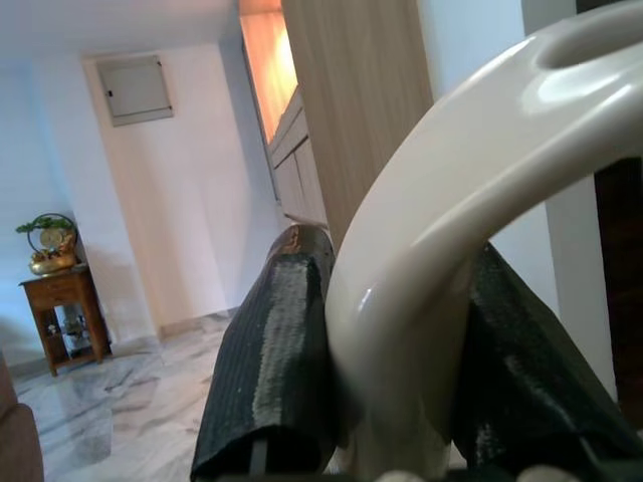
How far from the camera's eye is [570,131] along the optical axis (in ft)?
0.230

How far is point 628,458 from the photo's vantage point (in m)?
0.077

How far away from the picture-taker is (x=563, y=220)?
0.952 metres

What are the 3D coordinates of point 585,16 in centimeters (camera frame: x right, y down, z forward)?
(5.5, -4.5, 8.5)

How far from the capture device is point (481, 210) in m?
0.082

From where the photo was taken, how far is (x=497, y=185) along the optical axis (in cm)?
8.1

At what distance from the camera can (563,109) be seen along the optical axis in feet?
0.240

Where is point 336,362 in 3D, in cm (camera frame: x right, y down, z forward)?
(0.3, 2.1, 6.7)

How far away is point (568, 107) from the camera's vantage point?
7.2cm

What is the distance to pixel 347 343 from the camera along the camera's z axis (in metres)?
0.066

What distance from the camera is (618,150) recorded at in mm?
67
